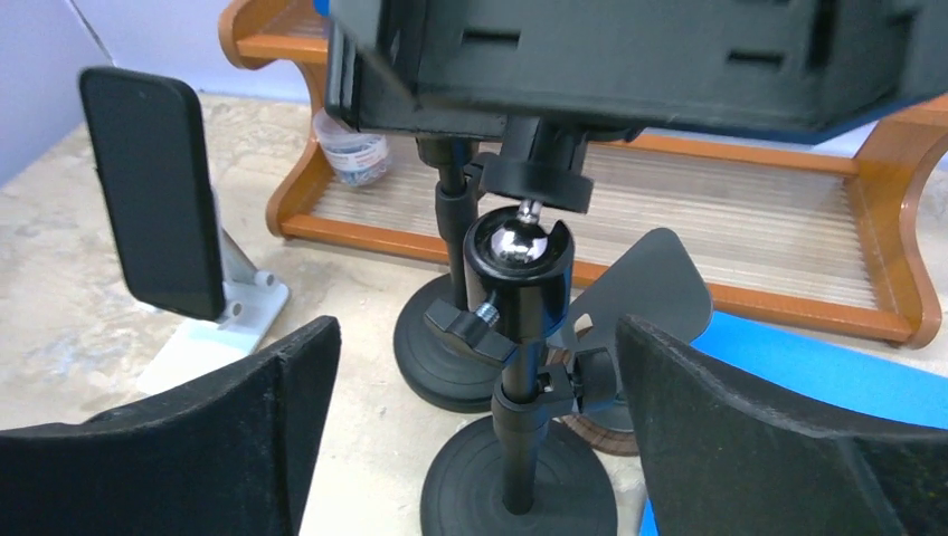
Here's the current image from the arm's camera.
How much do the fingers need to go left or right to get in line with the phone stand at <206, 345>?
left by 20.1 cm
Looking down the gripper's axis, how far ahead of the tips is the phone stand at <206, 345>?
approximately 9.9 cm
